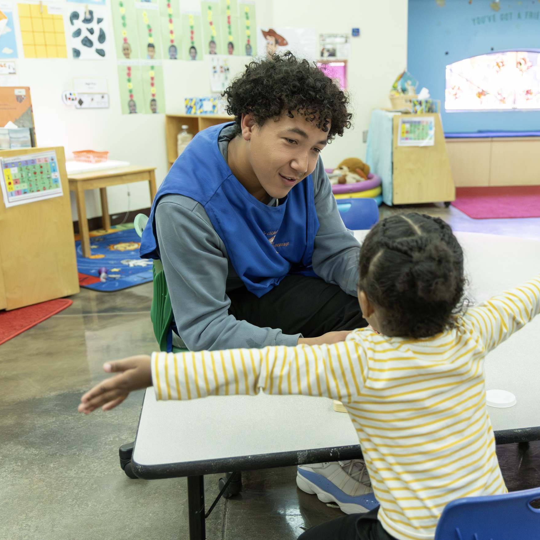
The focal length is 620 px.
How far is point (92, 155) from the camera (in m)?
4.914
